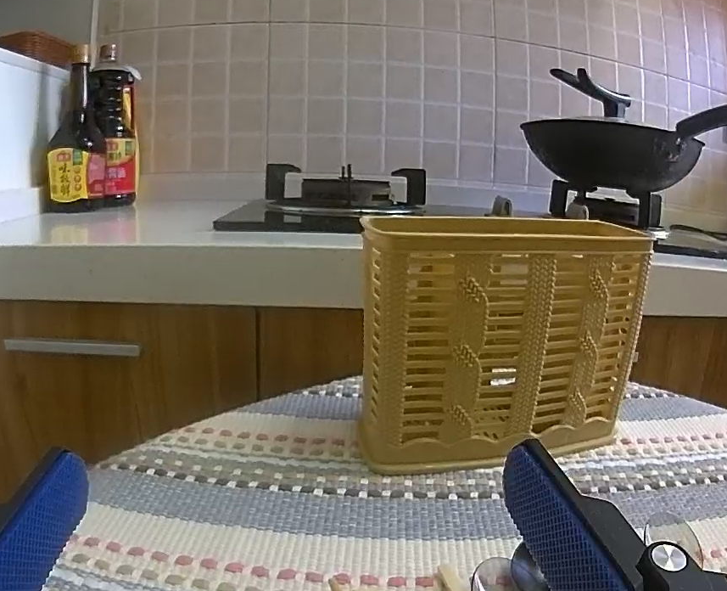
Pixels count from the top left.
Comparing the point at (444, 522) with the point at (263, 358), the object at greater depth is the point at (263, 358).
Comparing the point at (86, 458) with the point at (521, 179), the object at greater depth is the point at (521, 179).
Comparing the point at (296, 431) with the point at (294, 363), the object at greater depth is the point at (294, 363).
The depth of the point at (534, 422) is 31cm.
